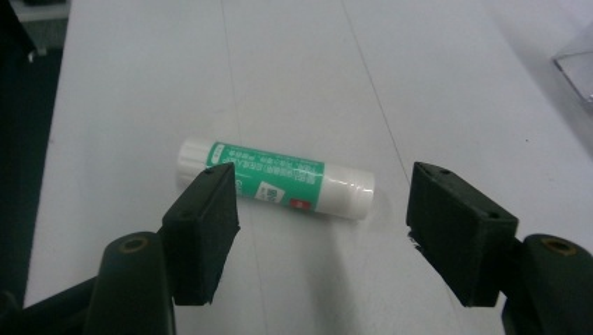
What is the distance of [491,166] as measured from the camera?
0.18 metres

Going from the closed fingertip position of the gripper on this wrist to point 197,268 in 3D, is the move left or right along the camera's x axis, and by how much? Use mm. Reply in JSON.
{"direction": "left", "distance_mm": 31}

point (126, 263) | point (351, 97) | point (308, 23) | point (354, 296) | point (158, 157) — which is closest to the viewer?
point (126, 263)

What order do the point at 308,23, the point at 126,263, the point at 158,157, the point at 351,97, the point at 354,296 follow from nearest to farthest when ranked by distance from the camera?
the point at 126,263
the point at 354,296
the point at 158,157
the point at 351,97
the point at 308,23

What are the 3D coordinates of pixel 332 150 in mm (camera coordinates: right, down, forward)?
(22, -10, 182)

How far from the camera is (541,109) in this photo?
20.3 centimetres

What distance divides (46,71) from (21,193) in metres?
0.15

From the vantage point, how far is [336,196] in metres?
0.15

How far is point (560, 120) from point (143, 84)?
0.900 ft

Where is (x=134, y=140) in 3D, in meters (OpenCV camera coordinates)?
(-0.094, -0.016, 0.178)

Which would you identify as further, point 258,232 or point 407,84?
point 407,84

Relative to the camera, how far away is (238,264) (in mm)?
152

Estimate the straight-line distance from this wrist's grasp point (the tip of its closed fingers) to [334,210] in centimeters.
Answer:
4.2

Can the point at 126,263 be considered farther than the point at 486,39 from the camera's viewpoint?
No

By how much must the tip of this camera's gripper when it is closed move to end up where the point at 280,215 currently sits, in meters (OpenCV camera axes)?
(-0.017, 0.020, 0.052)

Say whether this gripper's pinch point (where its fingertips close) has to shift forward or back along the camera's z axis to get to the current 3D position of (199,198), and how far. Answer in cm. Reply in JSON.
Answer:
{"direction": "back", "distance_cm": 3.6}

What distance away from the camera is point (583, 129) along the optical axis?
0.20 meters

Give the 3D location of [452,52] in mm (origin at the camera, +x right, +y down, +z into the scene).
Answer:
(114, -84, 221)

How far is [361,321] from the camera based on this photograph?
0.14m

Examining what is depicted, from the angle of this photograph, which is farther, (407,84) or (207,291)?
(407,84)

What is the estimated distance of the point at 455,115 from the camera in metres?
0.20

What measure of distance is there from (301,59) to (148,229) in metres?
0.14

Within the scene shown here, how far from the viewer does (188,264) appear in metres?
0.07

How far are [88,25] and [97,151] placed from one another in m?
0.10

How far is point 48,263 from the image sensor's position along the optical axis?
0.484 ft

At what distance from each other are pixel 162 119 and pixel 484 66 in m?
0.22

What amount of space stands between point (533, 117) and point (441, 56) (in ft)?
0.24
